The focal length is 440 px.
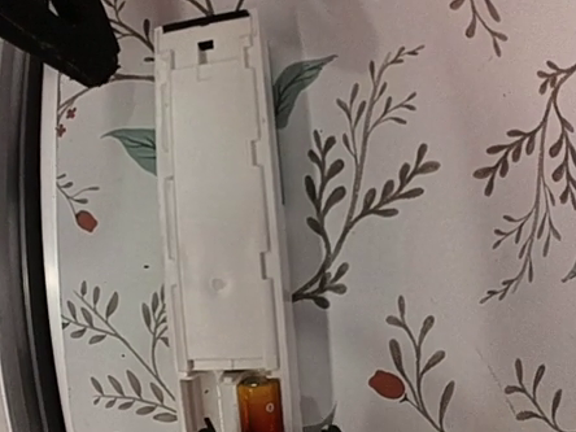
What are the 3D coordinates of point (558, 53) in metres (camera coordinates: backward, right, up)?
(-0.120, 0.089, 0.053)

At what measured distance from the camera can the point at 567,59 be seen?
0.393 feet

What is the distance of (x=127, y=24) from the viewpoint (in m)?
0.137

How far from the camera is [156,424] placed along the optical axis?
0.397ft

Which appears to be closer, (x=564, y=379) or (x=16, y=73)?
(x=564, y=379)

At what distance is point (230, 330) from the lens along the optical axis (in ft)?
0.324

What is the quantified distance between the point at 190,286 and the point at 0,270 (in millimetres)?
87

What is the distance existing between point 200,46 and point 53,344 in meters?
0.112

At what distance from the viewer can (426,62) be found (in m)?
0.125

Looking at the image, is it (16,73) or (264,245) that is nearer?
(264,245)

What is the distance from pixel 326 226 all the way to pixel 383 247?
17 mm

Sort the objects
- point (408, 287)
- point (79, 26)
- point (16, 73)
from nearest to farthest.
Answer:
point (79, 26)
point (408, 287)
point (16, 73)

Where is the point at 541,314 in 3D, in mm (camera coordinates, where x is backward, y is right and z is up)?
(-113, 74, -28)

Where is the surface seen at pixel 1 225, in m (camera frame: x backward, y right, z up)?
(-0.138, -0.104, -0.003)

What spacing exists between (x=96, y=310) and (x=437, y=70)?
12.8cm

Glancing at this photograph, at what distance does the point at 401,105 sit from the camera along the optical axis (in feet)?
0.407

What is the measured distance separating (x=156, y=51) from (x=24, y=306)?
103 millimetres

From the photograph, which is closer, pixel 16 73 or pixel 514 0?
pixel 514 0

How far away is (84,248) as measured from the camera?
130mm

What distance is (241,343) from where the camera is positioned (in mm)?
98

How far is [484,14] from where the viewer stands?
0.124 metres

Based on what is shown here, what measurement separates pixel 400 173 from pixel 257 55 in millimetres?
51

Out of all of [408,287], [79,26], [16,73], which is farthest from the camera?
[16,73]
